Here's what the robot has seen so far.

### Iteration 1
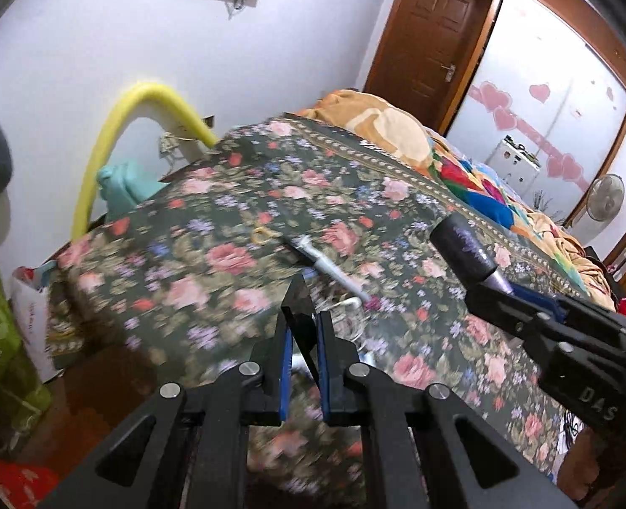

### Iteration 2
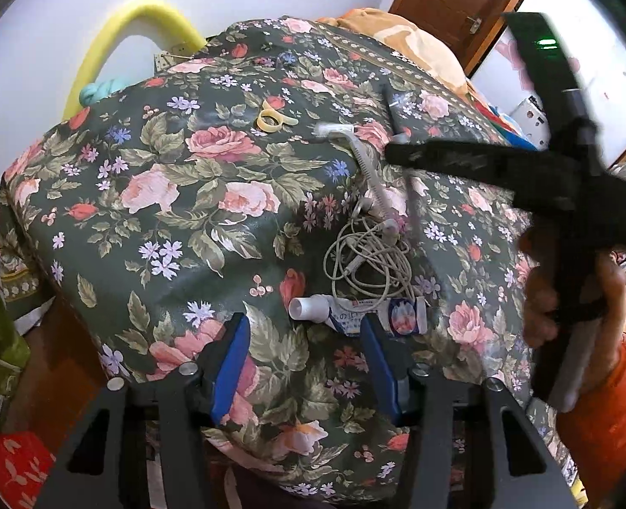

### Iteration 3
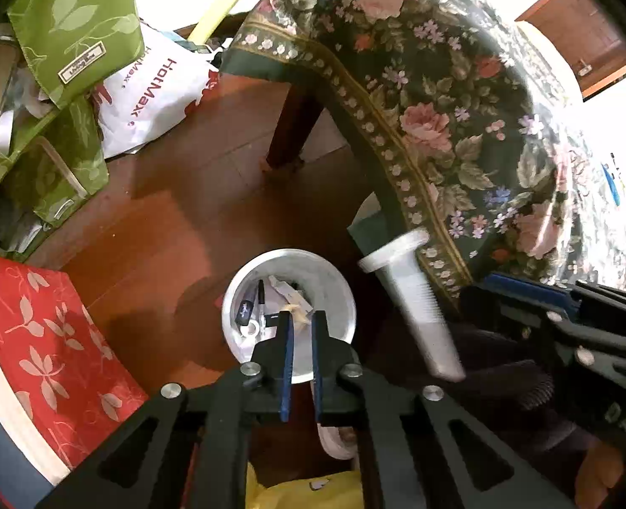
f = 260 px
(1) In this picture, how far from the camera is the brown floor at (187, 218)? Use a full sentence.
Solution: The z-distance from the camera to the brown floor at (187, 218) is 497 millimetres.
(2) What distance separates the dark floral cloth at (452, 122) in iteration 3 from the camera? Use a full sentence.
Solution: Looking through the camera, the dark floral cloth at (452, 122) in iteration 3 is about 182 millimetres away.
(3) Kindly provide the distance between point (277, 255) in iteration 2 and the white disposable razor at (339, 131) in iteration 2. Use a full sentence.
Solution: The real-world distance between point (277, 255) in iteration 2 and the white disposable razor at (339, 131) in iteration 2 is approximately 132 millimetres.
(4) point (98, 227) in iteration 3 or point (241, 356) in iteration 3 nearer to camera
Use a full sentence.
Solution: Between point (98, 227) in iteration 3 and point (241, 356) in iteration 3, the one closer to the camera is point (241, 356) in iteration 3.
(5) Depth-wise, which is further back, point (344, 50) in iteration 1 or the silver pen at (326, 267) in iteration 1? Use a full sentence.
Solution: Between point (344, 50) in iteration 1 and the silver pen at (326, 267) in iteration 1, the greater distance from the camera belongs to point (344, 50) in iteration 1.
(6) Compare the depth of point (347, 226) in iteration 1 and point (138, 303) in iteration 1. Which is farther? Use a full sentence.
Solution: Comparing point (138, 303) in iteration 1 and point (347, 226) in iteration 1, the more distant object is point (347, 226) in iteration 1.
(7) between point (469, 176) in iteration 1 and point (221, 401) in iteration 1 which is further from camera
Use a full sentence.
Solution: As for point (469, 176) in iteration 1 and point (221, 401) in iteration 1, the farther away is point (469, 176) in iteration 1.
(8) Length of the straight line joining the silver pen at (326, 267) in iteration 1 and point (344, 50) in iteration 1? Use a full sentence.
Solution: The estimated distance from point (344, 50) in iteration 1 to the silver pen at (326, 267) in iteration 1 is 2233 millimetres.
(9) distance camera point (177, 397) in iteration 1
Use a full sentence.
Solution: The picture puts point (177, 397) in iteration 1 at a depth of 60 millimetres.
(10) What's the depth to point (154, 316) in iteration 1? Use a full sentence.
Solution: From where the picture was taken, point (154, 316) in iteration 1 is about 209 millimetres away.
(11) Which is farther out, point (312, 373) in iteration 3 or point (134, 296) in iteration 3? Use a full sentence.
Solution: When point (312, 373) in iteration 3 and point (134, 296) in iteration 3 are compared by camera distance, the farther is point (134, 296) in iteration 3.
